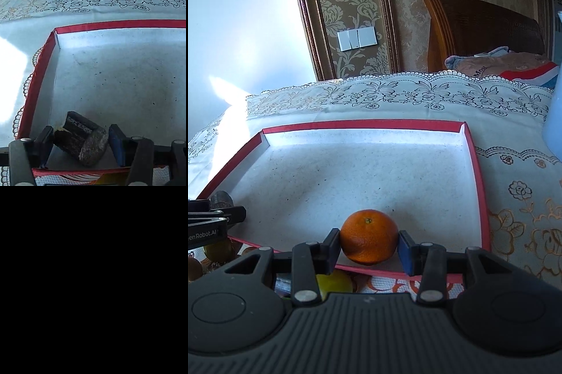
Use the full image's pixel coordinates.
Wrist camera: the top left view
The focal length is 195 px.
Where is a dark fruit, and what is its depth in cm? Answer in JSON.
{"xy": [81, 142], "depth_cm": 13.0}
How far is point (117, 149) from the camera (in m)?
0.11
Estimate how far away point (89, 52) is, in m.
0.26
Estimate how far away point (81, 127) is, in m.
0.14
